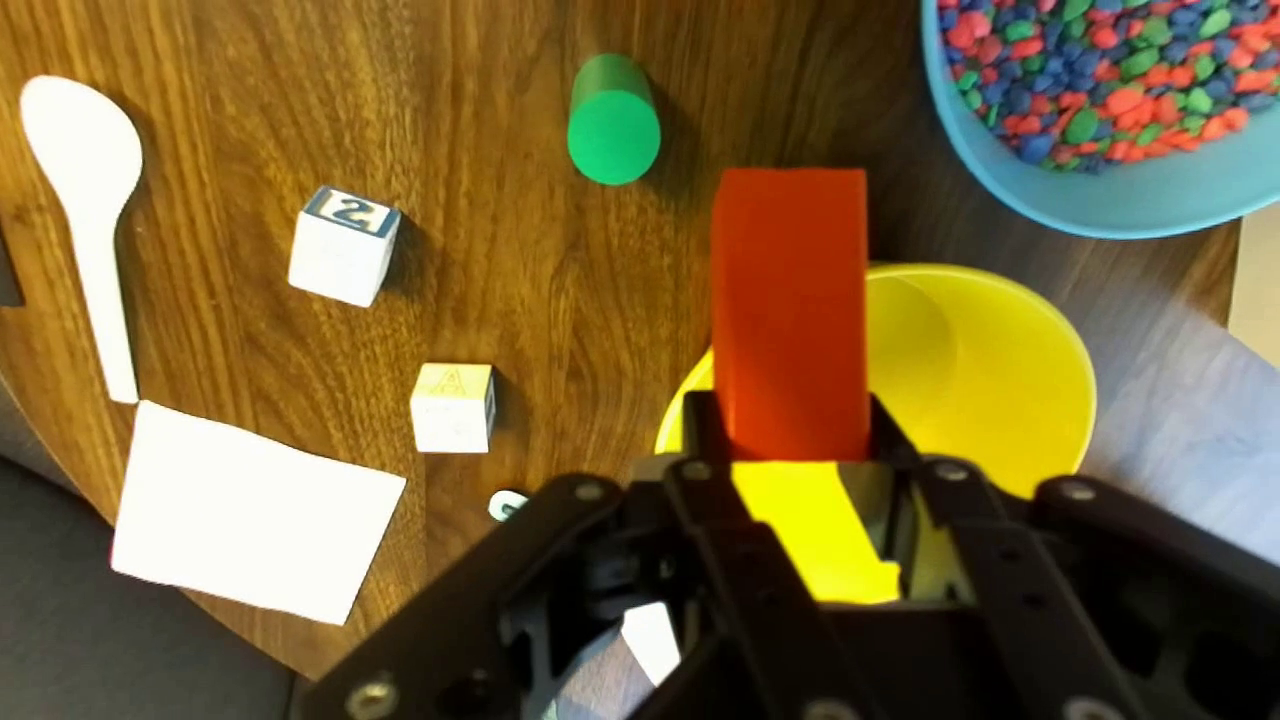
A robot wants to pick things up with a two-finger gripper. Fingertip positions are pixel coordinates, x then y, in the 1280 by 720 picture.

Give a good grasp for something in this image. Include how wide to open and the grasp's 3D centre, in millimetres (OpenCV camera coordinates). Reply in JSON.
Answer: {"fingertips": [[54, 227], [160, 238]], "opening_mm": 38, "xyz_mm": [-211, -51, 289]}

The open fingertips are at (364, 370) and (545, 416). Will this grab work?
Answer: Yes

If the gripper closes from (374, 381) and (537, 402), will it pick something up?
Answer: Yes

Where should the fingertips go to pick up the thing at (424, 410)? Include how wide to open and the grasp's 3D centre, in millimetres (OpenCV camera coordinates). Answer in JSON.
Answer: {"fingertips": [[399, 393], [516, 395]], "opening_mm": 53, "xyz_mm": [-86, 15, 336]}

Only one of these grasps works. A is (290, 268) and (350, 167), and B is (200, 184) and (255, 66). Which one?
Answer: A

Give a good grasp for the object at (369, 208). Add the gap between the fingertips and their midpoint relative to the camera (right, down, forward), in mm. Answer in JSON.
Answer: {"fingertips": [[282, 214], [420, 258]], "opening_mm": 53, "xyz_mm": [-116, -50, 291]}

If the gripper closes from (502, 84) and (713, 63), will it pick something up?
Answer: Yes

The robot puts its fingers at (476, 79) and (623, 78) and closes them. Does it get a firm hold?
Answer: No

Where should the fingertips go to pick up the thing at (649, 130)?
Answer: [[539, 110], [682, 112]]

